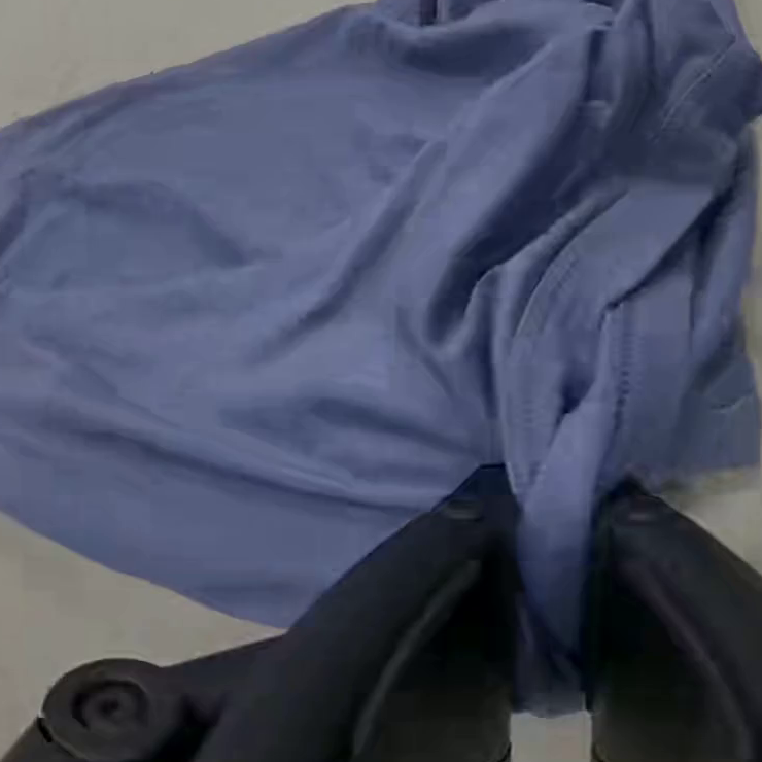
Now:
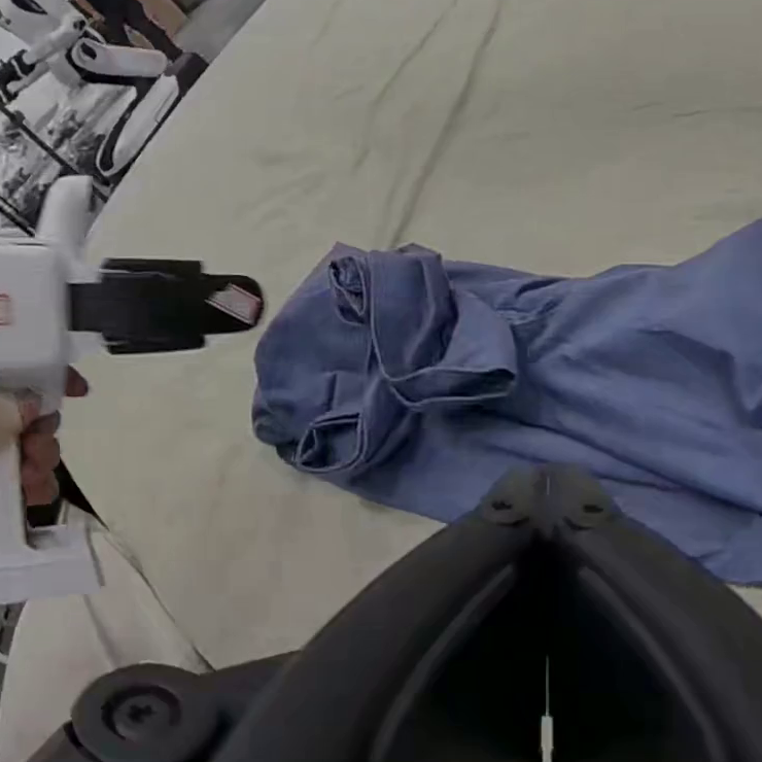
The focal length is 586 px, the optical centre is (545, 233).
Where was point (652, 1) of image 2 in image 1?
[199, 34]
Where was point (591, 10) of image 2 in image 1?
[149, 53]
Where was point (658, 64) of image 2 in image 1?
hidden
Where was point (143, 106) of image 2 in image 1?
out of view
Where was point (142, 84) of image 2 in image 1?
out of view
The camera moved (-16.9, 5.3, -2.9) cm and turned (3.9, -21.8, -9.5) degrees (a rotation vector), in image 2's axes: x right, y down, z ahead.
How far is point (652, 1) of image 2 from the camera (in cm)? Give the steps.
Match in image 1: (199, 34)
Lens distortion: too large to triangulate
Estimated depth ≈ 48.4 cm
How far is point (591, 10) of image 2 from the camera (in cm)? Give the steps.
Match in image 1: (149, 53)
Lens distortion: too large to triangulate
Estimated depth ≈ 51.9 cm
